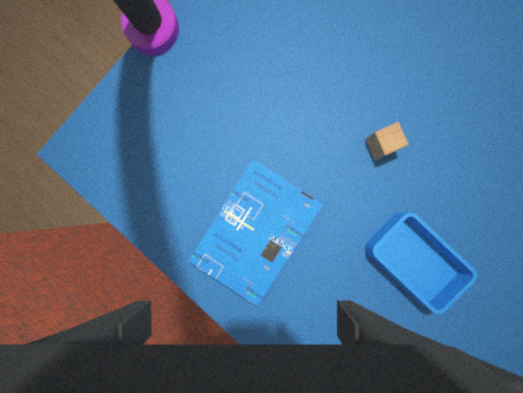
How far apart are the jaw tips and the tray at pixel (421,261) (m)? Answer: 0.392m
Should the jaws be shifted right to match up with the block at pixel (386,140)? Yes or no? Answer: Yes
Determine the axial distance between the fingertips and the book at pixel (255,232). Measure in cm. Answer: 27.6cm
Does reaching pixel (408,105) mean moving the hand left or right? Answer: Right
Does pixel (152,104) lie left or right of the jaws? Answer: Left
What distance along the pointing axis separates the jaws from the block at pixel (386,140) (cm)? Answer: 25.5cm
